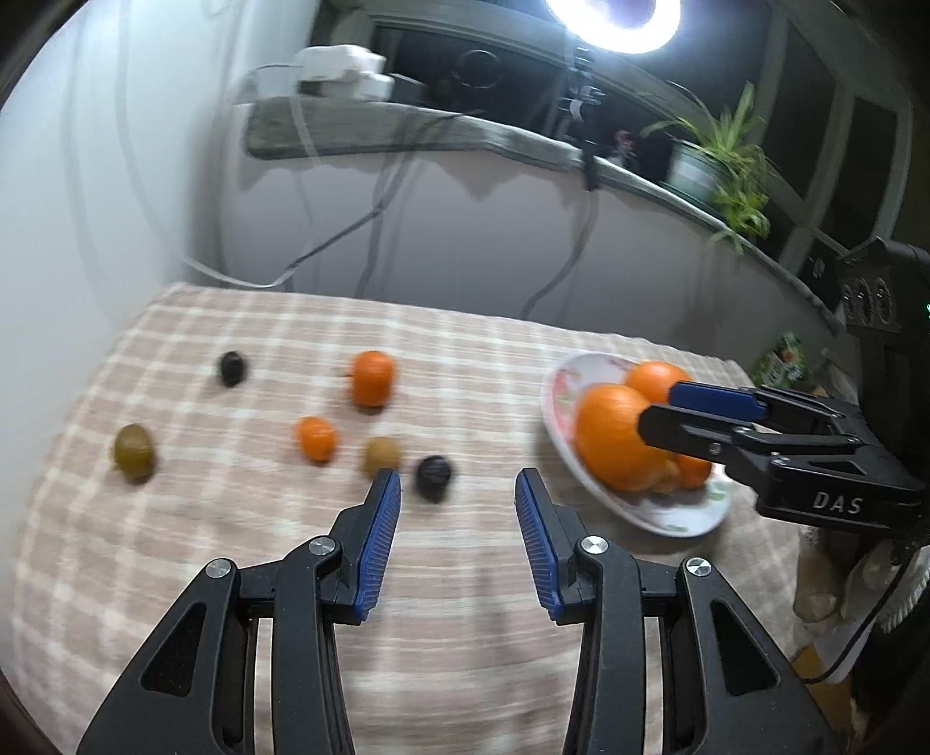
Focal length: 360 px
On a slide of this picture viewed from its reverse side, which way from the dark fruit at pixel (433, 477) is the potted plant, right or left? left
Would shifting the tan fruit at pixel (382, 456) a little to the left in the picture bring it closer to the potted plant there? no
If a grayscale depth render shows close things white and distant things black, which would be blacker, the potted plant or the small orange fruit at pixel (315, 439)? the potted plant
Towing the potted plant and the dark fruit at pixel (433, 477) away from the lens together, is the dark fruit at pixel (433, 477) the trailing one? yes
